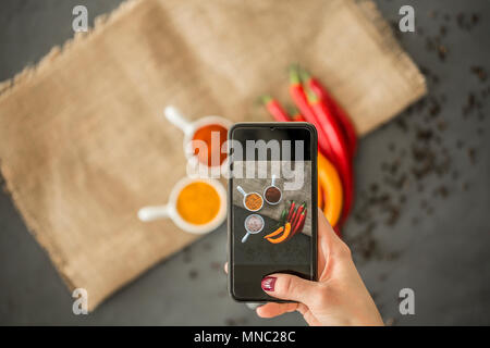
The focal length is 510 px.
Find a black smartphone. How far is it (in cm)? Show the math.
Pixel: (271, 204)
Opposite edges: (262, 300), (278, 124)
Size in pixels = √((278 − 262)² + (300 − 124)²) = 177 px
Physical size ≈ 15.5 cm
Depth = focal length × physical size / size in pixels = 510 × 15.5 / 177 = 44.7 cm
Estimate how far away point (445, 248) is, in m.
0.61
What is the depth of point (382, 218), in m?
0.60
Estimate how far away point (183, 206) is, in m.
0.57
